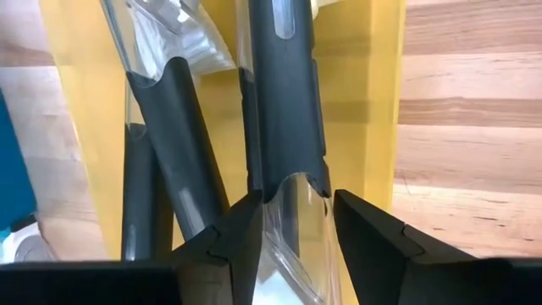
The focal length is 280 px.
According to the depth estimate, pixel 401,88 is 0.17 m from the camera.
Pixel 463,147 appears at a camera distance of 0.17 m.
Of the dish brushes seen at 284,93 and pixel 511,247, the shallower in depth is the dish brushes seen at 284,93.
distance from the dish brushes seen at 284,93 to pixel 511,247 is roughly 0.20 m
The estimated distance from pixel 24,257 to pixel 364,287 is 0.36 m.
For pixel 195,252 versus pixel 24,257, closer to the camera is pixel 195,252.
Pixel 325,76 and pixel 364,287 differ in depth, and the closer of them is pixel 364,287.
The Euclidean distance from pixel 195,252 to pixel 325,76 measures 0.15 m.
